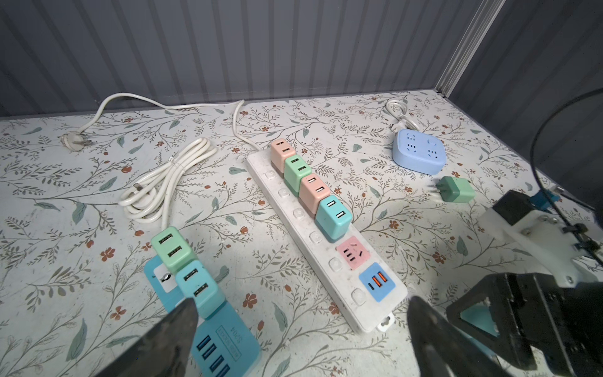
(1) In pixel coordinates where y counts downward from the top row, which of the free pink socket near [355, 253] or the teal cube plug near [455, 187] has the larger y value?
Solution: The free pink socket.
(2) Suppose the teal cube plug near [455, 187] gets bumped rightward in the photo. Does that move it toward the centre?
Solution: No.
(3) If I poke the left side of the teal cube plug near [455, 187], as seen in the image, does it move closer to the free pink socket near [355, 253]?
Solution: No.
